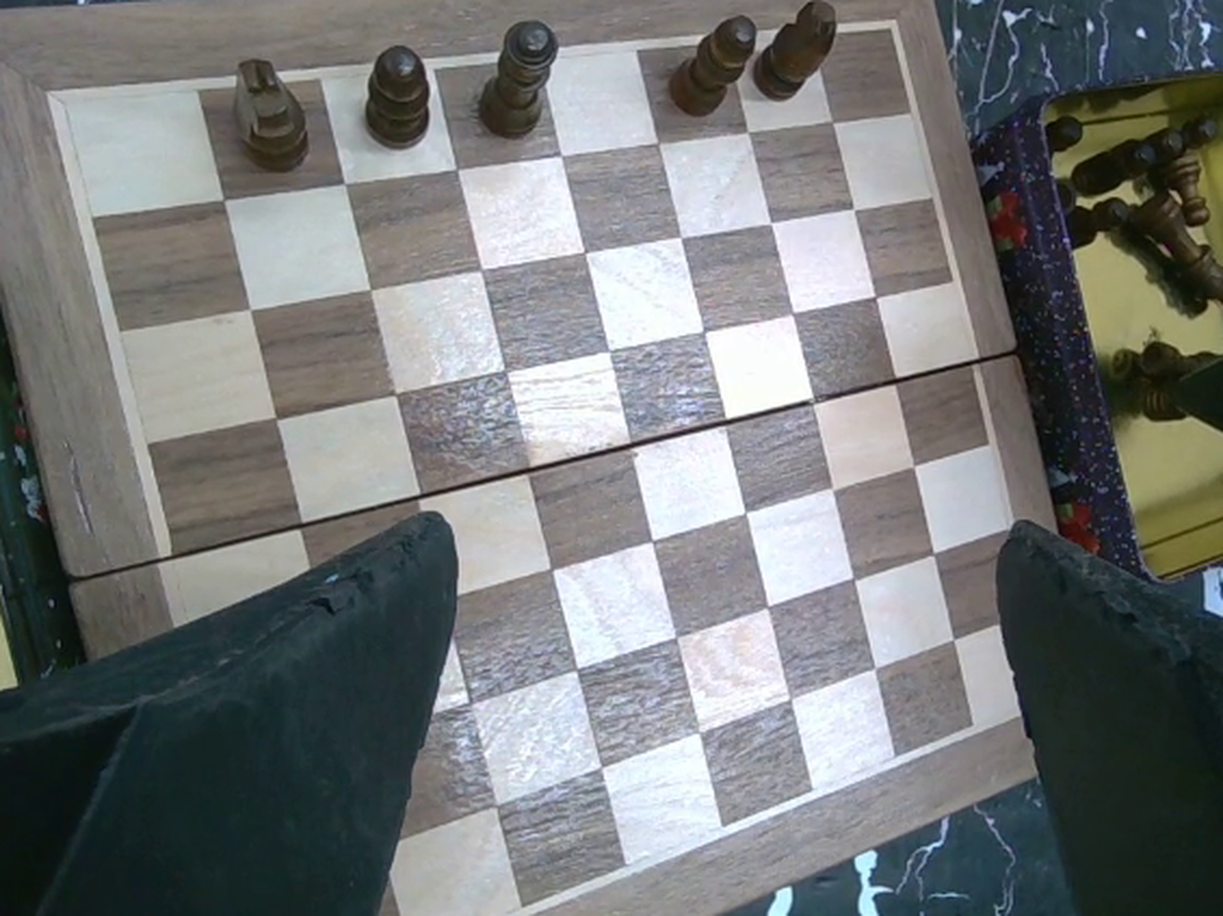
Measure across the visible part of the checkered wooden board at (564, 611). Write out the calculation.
Real size ≈ 11.8 cm
Edges: (530, 473), (628, 866)
Apparent size = sqrt((628 - 530)^2 + (866 - 473)^2) = 405 px
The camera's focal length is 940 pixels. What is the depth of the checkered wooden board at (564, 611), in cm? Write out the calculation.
Distance from the camera = focal length * real size / apparent size = 940 * 11.8 / 405 = 27.4 cm
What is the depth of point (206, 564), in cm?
23.8
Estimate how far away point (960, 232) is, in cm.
32.3
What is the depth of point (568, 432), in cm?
27.2
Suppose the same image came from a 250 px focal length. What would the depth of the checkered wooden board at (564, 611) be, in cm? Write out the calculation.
Distance from the camera = focal length * real size / apparent size = 250 * 11.8 / 405 = 7.3 cm
